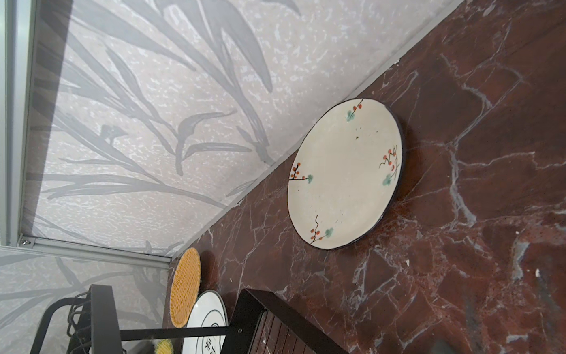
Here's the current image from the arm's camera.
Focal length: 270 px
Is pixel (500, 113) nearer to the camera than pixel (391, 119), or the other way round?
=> pixel (500, 113)
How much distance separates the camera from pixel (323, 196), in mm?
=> approx. 397 mm
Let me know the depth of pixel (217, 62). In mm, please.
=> approx. 408 mm
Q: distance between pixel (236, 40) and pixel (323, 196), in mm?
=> approx. 233 mm
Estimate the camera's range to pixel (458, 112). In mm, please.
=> approx. 287 mm
